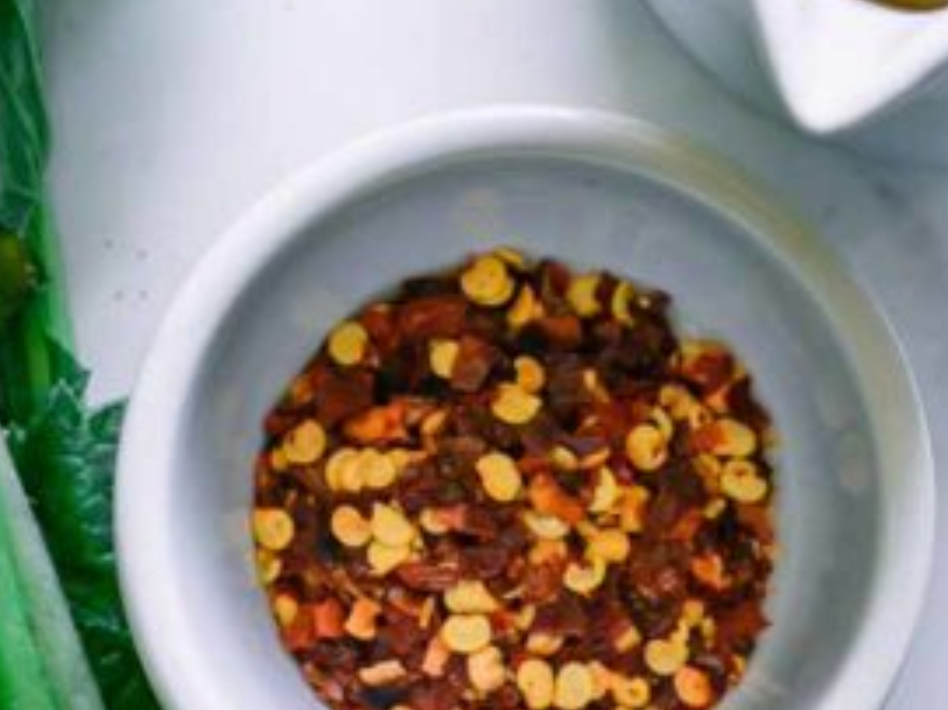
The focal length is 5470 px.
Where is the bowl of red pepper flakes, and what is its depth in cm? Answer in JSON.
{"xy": [526, 508], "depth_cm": 50.9}
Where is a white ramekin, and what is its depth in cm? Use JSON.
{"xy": [711, 295], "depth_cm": 51.1}
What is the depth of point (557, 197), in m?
0.507
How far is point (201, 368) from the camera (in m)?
0.496
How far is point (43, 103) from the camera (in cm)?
51.6
